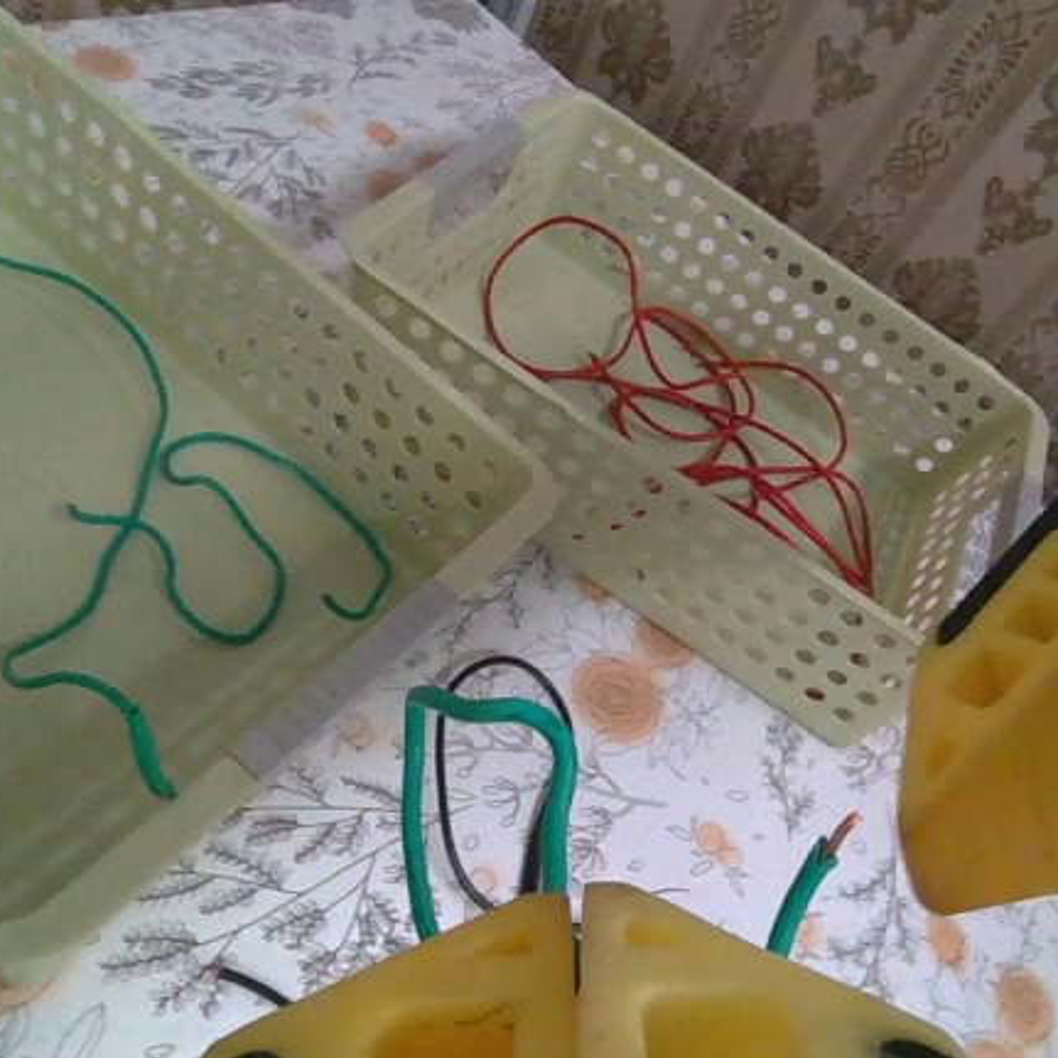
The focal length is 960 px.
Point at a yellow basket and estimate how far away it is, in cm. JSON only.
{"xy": [948, 435], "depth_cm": 50.1}
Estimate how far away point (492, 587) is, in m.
0.389
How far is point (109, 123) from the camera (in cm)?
33.9
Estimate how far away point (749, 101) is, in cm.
64.7
